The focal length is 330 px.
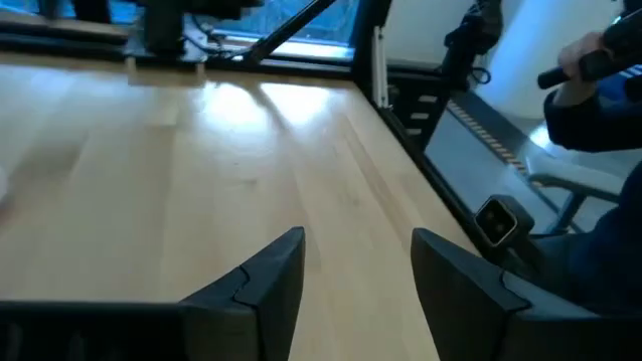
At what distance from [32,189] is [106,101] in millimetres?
186

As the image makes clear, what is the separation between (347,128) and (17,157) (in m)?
0.409

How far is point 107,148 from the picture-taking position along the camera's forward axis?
0.372 m

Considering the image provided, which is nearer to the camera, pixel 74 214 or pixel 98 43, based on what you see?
pixel 74 214

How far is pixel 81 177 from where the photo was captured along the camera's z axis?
32.8 centimetres

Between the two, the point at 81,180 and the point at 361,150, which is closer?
the point at 81,180

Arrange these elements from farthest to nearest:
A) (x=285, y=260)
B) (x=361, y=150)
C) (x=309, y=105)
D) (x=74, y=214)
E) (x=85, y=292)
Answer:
(x=309, y=105) > (x=361, y=150) > (x=74, y=214) > (x=85, y=292) > (x=285, y=260)

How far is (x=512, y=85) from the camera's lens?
88.76 inches

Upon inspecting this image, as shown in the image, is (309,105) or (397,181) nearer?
(397,181)

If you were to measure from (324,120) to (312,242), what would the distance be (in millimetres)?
268

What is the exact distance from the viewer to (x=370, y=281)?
0.298 meters

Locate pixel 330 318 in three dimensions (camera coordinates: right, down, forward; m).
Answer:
(0.008, 0.111, 0.260)

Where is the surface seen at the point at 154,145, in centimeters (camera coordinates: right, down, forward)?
(-20.1, -4.3, 39.4)

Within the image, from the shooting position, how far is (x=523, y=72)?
7.156 feet

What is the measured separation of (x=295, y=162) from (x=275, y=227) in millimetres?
122

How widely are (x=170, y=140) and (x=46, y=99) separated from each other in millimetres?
176

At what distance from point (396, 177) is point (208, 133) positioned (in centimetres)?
26.1

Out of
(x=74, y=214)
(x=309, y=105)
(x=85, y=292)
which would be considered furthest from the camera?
(x=309, y=105)

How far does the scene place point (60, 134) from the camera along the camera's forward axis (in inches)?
14.72

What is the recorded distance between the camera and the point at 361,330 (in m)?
0.257

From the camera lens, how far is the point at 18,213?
280 millimetres

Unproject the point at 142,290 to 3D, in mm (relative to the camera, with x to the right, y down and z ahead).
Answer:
(-137, 84, 249)

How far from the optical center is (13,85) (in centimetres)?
42.8
